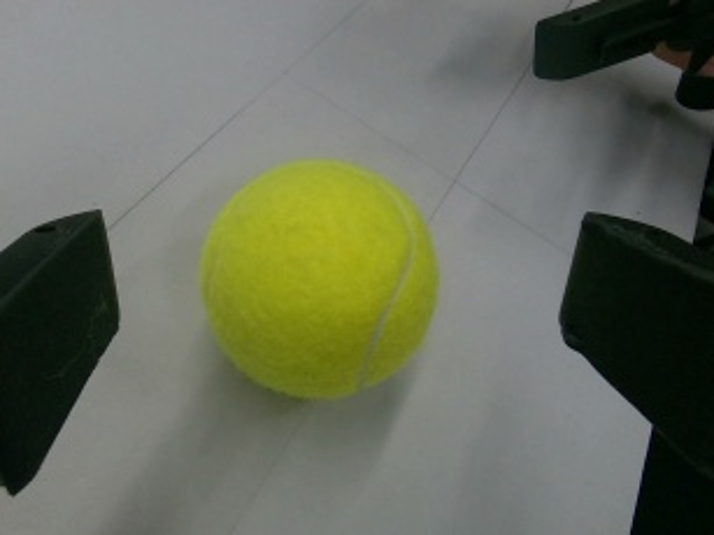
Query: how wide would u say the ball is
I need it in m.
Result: 0.062
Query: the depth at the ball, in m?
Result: 0.116
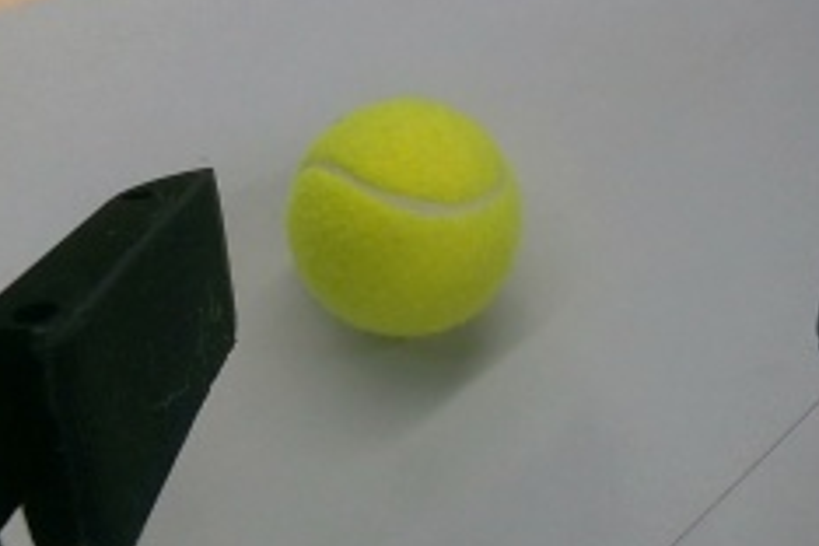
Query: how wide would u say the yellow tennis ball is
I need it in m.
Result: 0.061
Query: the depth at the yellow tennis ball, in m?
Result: 0.188
